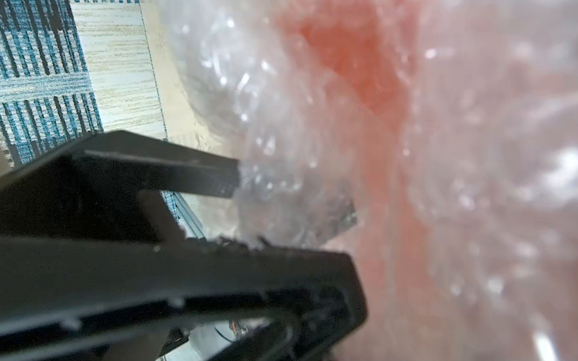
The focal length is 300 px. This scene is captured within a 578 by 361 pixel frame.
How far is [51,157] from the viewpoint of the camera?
90 millimetres

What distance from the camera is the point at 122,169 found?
94 millimetres

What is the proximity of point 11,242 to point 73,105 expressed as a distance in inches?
25.21

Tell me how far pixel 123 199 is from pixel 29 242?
42mm

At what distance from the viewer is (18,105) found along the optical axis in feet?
1.74

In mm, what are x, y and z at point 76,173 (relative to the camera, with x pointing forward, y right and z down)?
(95, -65, -2)

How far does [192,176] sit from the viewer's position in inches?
3.64

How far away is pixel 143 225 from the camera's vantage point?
10.2cm

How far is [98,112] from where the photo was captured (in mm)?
595

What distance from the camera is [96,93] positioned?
1.911ft

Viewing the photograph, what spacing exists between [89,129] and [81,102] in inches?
1.96

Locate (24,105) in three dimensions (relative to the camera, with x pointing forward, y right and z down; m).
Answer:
(0.536, -0.461, -0.125)

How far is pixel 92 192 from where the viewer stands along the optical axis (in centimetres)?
9.9

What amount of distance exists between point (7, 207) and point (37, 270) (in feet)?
0.11

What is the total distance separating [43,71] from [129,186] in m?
0.61

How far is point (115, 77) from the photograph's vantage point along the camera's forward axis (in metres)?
0.59

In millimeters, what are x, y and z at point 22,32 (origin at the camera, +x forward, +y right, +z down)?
(502, -445, -233)
